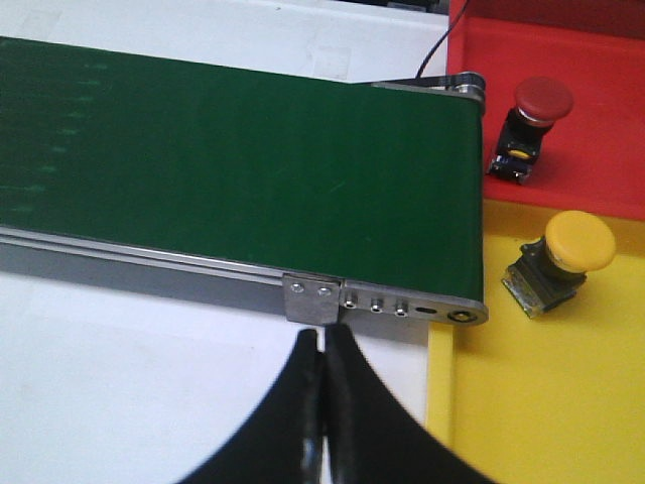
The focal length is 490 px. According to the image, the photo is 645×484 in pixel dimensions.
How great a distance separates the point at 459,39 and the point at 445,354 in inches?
10.93

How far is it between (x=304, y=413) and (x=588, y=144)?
1.365ft

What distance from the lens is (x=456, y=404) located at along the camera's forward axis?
12.07 inches

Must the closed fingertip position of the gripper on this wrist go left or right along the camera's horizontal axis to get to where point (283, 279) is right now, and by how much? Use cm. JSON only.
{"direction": "left", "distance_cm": 2.3}

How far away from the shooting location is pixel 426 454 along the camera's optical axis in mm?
66

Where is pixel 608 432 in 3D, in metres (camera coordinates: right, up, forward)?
(0.173, -0.121, 0.300)

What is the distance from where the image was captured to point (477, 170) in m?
0.312

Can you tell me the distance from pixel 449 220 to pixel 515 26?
0.966 feet

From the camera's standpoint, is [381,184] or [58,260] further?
[58,260]

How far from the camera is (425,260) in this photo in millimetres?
278

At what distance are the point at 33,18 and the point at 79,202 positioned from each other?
0.293m

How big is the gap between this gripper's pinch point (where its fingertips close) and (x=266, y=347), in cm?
21.6

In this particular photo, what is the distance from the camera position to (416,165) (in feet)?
1.021

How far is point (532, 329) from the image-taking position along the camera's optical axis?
0.332 m

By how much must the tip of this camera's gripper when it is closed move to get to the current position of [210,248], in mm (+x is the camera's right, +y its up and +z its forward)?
(-64, 22, 163)

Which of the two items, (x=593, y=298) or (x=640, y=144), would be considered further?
(x=640, y=144)

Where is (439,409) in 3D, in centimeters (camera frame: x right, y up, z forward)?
(6.8, -10.1, 28.0)

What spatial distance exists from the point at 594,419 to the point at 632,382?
0.125ft

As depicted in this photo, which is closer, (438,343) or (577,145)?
(438,343)

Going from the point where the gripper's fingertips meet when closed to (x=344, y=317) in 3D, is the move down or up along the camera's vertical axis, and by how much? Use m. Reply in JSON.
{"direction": "down", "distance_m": 0.027}

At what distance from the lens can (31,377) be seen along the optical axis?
310 millimetres

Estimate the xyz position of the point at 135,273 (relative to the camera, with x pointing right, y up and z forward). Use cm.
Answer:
(-12.8, -3.0, 34.8)

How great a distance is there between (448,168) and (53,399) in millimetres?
281

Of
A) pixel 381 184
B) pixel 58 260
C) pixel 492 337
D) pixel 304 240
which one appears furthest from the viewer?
pixel 58 260

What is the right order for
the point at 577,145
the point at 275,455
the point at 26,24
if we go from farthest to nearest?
the point at 26,24 > the point at 577,145 > the point at 275,455

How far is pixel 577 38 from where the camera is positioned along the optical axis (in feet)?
1.570

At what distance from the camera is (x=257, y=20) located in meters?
0.483
